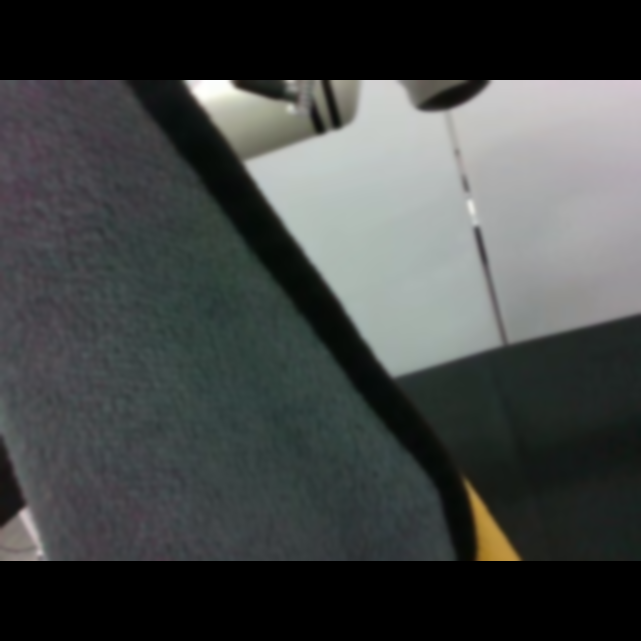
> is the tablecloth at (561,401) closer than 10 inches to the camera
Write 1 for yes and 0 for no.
0
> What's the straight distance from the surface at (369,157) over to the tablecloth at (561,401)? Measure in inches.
About 12.5 inches.
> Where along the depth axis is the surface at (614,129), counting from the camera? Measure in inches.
About 24.1 inches.
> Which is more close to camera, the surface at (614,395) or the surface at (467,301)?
The surface at (614,395).
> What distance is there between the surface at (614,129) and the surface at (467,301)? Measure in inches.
About 8.9 inches.
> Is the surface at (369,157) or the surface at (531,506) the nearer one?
The surface at (531,506).
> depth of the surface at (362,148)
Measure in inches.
About 25.8 inches.
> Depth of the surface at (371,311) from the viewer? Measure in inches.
About 28.3 inches.
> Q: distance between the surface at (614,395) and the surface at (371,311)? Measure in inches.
About 11.0 inches.
